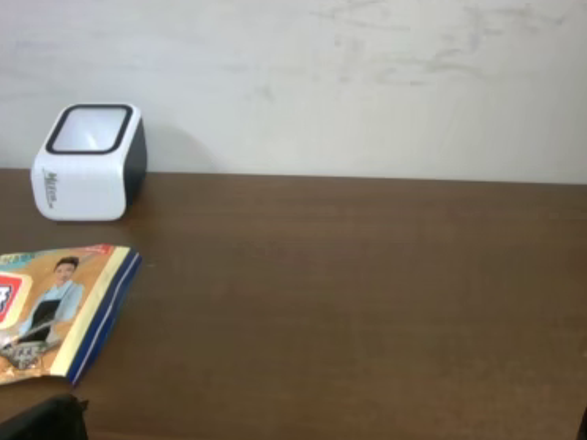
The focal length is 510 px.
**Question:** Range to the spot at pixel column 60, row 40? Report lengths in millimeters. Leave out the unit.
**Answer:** 592

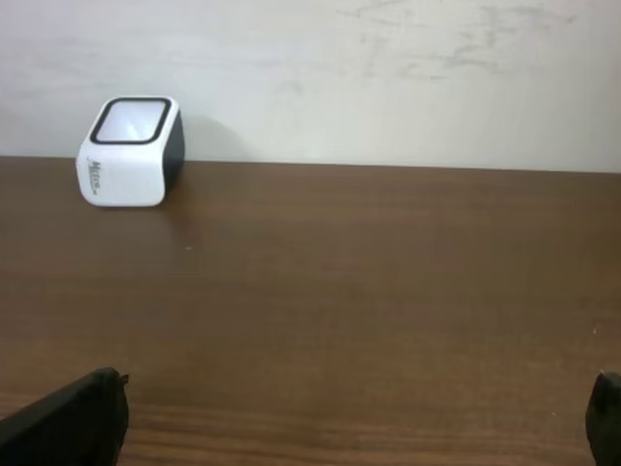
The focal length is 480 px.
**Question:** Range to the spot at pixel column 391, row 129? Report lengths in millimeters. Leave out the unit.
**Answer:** 602

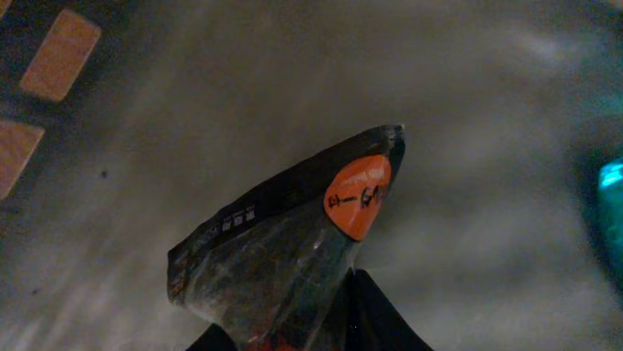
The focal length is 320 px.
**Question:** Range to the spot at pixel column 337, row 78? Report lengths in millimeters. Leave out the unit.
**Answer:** 106

